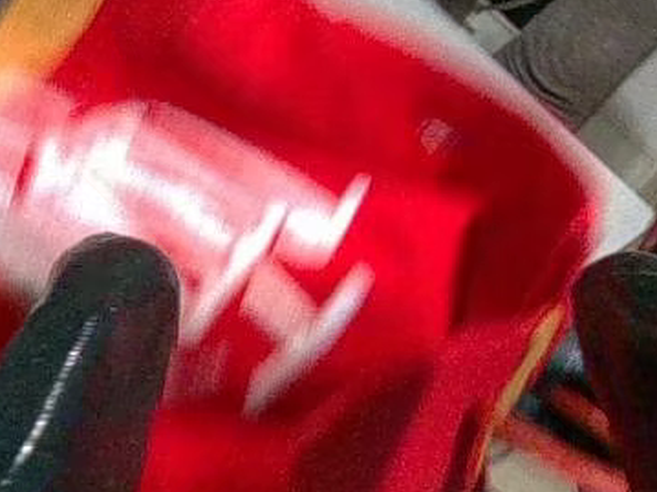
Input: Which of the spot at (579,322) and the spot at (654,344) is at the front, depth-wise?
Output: The spot at (654,344).
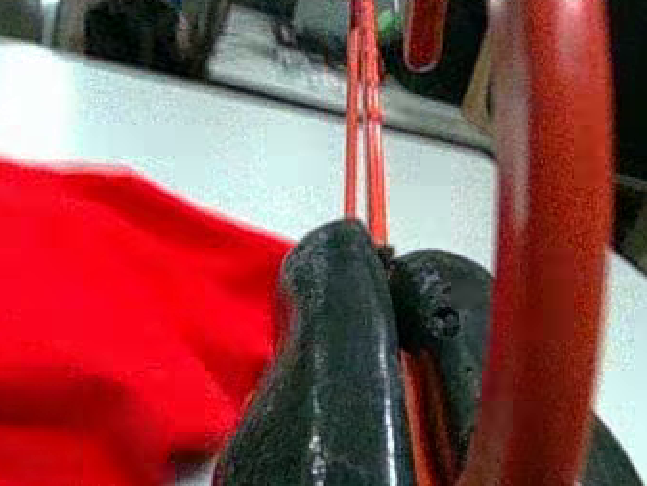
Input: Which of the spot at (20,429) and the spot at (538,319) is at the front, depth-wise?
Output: The spot at (538,319).
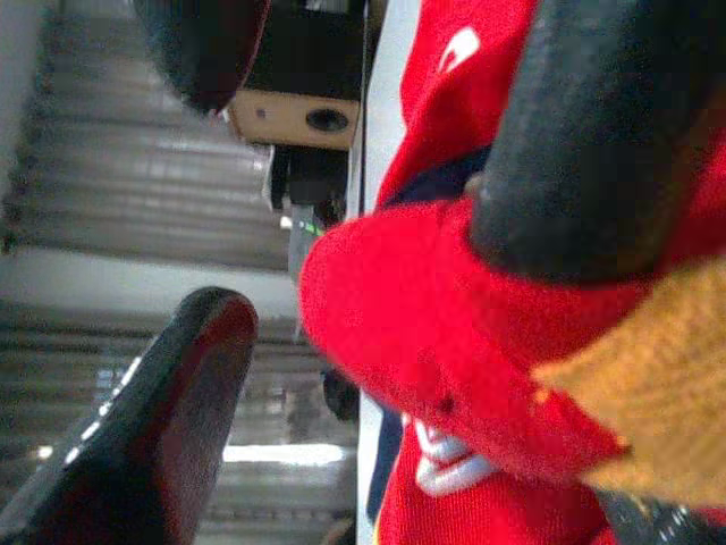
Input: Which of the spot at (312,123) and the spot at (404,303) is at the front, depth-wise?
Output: The spot at (404,303).
